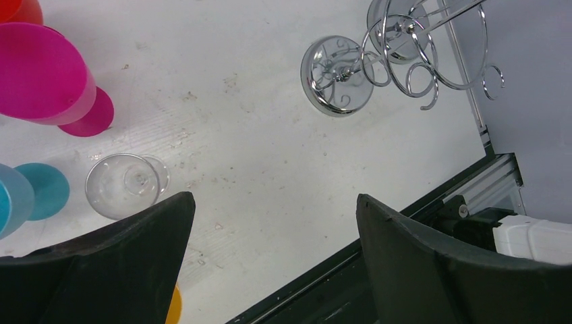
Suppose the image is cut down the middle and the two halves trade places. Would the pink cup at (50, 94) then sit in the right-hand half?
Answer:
Yes.
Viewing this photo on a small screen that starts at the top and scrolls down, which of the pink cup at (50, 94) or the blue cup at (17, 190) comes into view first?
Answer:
The pink cup.
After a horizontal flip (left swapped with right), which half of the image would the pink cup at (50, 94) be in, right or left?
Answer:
Right.
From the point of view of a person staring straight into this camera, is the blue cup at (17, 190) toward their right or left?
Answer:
Right.
